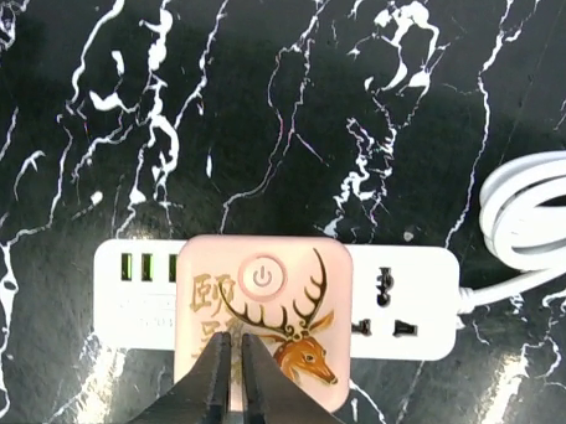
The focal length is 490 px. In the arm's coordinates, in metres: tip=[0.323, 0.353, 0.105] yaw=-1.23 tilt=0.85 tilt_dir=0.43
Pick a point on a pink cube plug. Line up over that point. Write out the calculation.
Pink cube plug: pixel (267, 290)
Going straight down, the gripper lands at: (234, 346)
Offset right in the picture ≈ 0.009 m
Offset up in the picture ≈ 0.017 m
Picture right, in the arm's axes = (cos(yaw), sin(yaw)) = (cos(-1.23), sin(-1.23)) = (0.334, -0.942)
Picture up, in the arm's axes = (-sin(yaw), cos(yaw)) = (0.942, 0.334)
Move = offset right × picture right + offset up × picture up = 0.009 × (0.334, -0.942) + 0.017 × (0.942, 0.334) = (0.019, -0.003) m
Target = tip + move = (0.323, 0.353) + (0.019, -0.003) = (0.342, 0.350) m
Distance to move = √(0.019² + (-0.003)²) = 0.019 m
Lined up already (within 0.02 m)? 0.019 < 0.02, so yes
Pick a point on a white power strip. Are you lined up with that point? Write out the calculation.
White power strip: pixel (404, 303)
Going straight down, the gripper lands at: (234, 346)
Offset right in the picture ≈ 0.064 m
Offset up in the picture ≈ 0.009 m
Picture right, in the arm's axes = (cos(yaw), sin(yaw)) = (cos(-1.23), sin(-1.23)) = (0.334, -0.942)
Picture up, in the arm's axes = (-sin(yaw), cos(yaw)) = (0.942, 0.334)
Move = offset right × picture right + offset up × picture up = 0.064 × (0.334, -0.942) + 0.009 × (0.942, 0.334) = (0.030, -0.057) m
Target = tip + move = (0.323, 0.353) + (0.030, -0.057) = (0.353, 0.296) m
Distance to move = √(0.030² + (-0.057)²) = 0.064 m
Lined up (within 0.02 m)? 0.064 ≥ 0.02, so no
